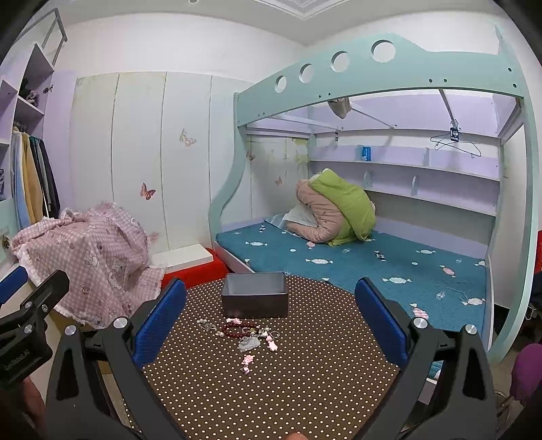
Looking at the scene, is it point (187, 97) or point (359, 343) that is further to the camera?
point (187, 97)

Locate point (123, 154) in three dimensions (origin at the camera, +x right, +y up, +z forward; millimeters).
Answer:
(-1059, 478, 1180)

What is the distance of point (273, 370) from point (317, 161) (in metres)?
2.107

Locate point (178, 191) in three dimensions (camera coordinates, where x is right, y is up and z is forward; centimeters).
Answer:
(-71.6, 22.7, 150.1)

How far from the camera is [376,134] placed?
1.569m

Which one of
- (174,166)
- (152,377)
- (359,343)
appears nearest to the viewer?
(152,377)

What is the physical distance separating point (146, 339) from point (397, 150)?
1.859 meters

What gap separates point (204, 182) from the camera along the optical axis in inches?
63.47

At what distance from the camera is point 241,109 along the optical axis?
1525mm

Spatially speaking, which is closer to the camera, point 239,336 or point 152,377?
point 152,377

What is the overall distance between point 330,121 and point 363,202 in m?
0.977

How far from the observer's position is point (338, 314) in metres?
0.425

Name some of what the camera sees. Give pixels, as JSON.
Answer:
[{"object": "table", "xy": [305, 399]}]

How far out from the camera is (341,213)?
145.3 centimetres

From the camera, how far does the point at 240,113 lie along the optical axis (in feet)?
5.083

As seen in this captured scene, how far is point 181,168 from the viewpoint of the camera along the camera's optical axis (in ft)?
4.848

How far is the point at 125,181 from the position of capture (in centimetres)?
123.3

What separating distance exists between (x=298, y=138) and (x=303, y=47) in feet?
4.103
